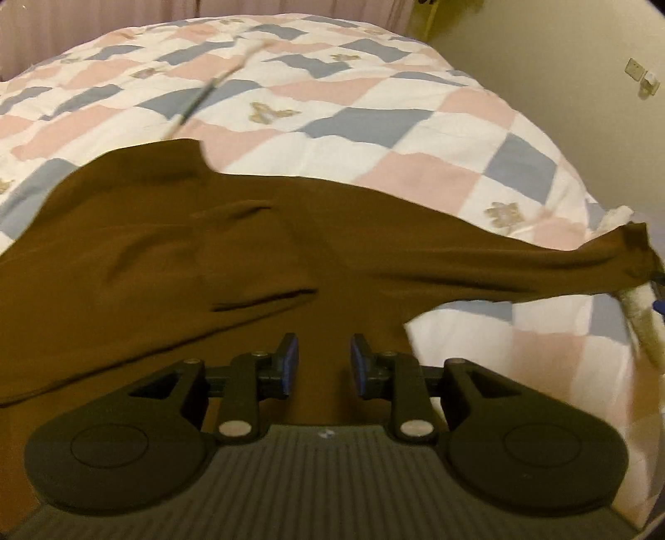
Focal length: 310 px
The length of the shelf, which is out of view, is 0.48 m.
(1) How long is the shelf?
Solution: The shelf is 0.48 m long.
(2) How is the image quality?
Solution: The image is a little soft and dimly lit, but the main things are easy to make out.
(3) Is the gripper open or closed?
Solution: The gripper is open, with a gap between its two fingers.
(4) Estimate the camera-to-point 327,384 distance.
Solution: 18.5 cm
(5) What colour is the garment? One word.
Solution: Brown
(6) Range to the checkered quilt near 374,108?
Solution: 43.2 cm
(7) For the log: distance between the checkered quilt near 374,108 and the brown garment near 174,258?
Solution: 37.4 cm
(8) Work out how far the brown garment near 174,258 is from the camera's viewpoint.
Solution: 21.6 cm
